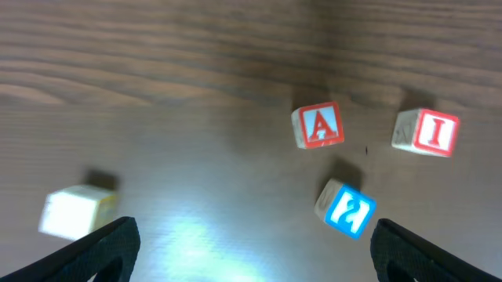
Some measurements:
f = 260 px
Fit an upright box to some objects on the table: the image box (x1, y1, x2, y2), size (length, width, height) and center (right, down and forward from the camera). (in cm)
1. wooden letter block: [391, 109, 460, 157]; [3.4, 3.2, 3.2]; [13.4, -0.6, 19.9] cm

